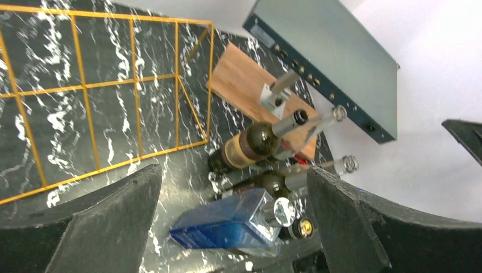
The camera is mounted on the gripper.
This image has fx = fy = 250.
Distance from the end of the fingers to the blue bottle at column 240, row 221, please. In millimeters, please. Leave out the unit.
187
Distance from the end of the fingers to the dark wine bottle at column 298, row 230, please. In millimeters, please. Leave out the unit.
243
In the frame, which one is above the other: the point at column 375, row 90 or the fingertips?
the point at column 375, row 90
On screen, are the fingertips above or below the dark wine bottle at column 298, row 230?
above
